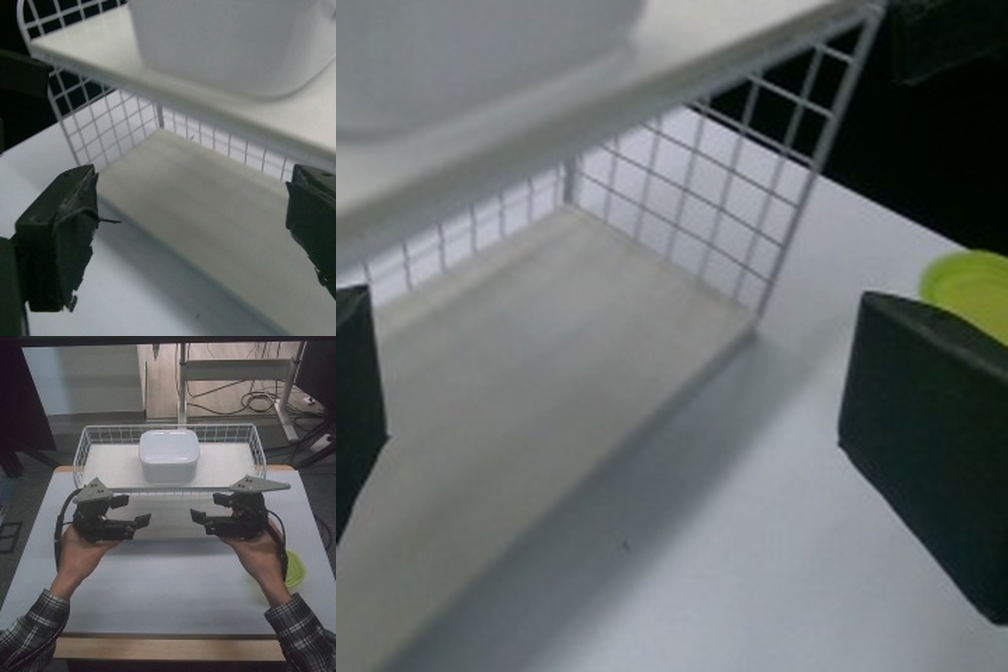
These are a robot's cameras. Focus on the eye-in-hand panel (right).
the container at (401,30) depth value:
5.1 inches
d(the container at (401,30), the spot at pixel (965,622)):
12.8 inches
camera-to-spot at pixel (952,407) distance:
3.6 inches
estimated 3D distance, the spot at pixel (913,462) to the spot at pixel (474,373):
11.0 inches
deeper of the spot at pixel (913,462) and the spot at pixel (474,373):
The spot at pixel (474,373)
